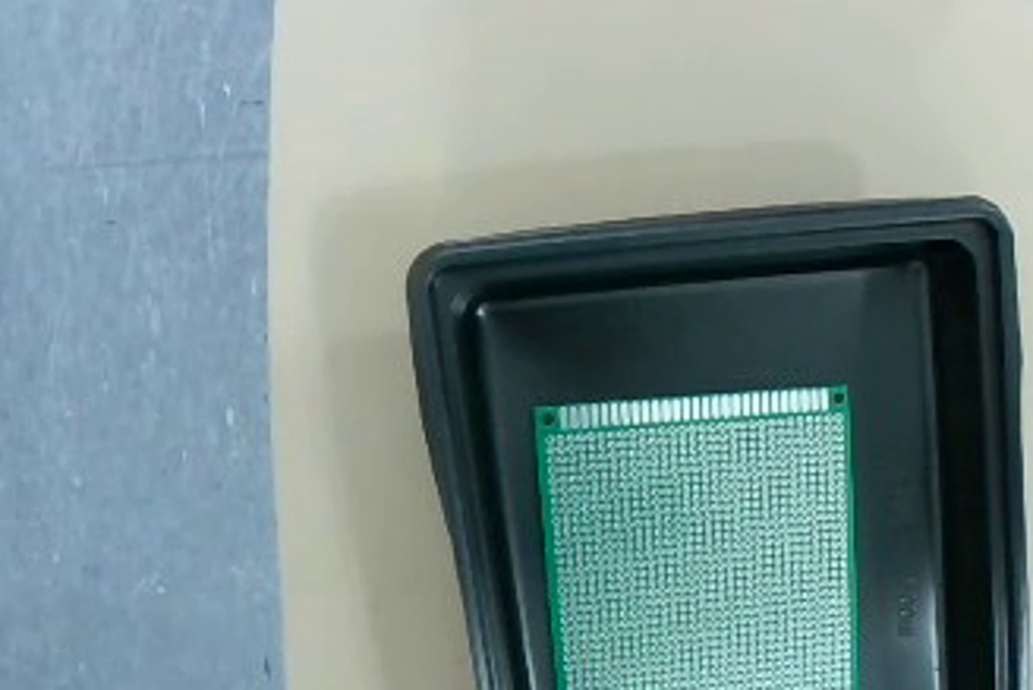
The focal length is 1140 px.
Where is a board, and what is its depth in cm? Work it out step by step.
Pixel: (700, 625)
Edges: (553, 631), (855, 610)
Span in pixels = sqrt((855 - 553)**2 + (631 - 610)**2) = 303 px
True span ~ 7.8 cm
Distance = focal length * true span / span in pixels = 1140 * 7.8 / 303 = 29.3 cm
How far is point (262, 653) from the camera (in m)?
1.132
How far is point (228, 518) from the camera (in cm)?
110.2
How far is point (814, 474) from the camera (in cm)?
28.5
